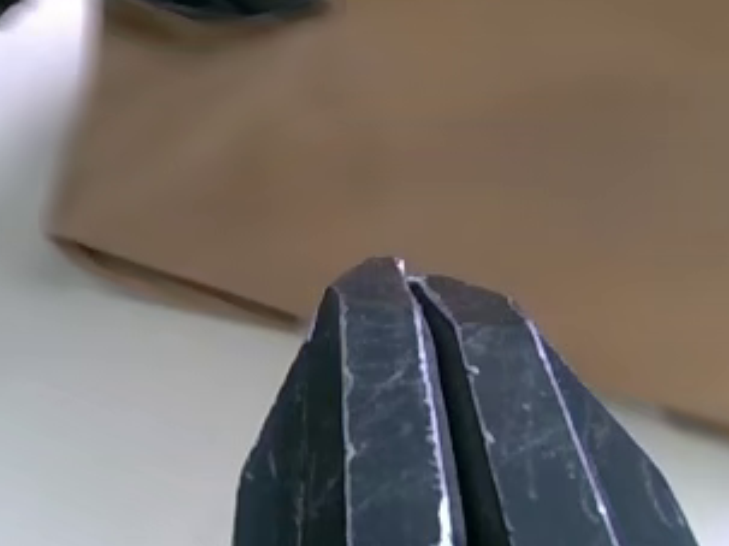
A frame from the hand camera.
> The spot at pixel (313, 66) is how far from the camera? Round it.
20 centimeters.
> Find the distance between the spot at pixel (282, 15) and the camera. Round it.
19 centimeters.
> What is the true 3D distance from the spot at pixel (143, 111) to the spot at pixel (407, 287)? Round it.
15 centimeters.
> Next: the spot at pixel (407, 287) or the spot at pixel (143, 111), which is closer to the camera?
The spot at pixel (407, 287).
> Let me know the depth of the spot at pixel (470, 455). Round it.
7 centimeters.
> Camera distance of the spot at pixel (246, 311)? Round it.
23 centimeters.
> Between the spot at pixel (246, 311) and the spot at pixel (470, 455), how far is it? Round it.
17 centimeters.
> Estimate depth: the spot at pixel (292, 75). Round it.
20 centimeters.
